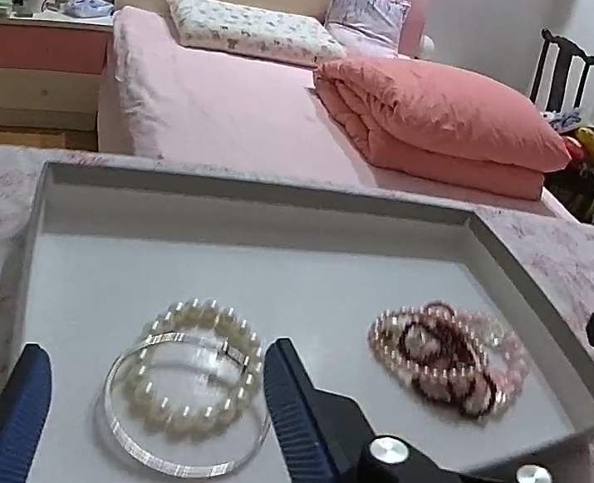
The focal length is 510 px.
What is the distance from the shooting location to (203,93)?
136.7cm

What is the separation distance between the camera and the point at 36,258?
24.7 centimetres

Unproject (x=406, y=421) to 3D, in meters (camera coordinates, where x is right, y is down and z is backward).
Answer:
(0.060, 0.091, -0.250)

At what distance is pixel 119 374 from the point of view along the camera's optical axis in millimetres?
211

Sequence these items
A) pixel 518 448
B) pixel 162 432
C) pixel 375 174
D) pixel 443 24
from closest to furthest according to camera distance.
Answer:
pixel 162 432, pixel 518 448, pixel 375 174, pixel 443 24

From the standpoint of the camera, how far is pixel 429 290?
35.5cm

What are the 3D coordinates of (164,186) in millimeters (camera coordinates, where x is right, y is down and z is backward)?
(-80, -34, -304)

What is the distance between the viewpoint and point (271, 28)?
183.3 centimetres

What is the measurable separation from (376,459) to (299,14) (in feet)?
7.696

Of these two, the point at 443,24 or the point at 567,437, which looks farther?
the point at 443,24

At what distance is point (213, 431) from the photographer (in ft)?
0.677

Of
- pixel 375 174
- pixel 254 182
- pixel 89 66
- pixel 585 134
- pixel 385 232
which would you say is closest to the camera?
pixel 254 182

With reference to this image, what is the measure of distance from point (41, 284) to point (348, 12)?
220.5cm

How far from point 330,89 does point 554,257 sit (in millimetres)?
1209

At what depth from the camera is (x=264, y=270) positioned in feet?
1.016

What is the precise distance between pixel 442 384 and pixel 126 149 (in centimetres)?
107.0

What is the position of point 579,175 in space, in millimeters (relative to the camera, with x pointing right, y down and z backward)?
(1456, -302, -2297)

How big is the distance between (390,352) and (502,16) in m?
2.981

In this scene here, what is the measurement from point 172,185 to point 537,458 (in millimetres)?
262

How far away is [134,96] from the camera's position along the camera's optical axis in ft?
4.208

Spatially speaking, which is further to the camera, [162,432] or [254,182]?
[254,182]

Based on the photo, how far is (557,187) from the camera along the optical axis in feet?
7.874

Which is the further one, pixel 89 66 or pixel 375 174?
pixel 89 66
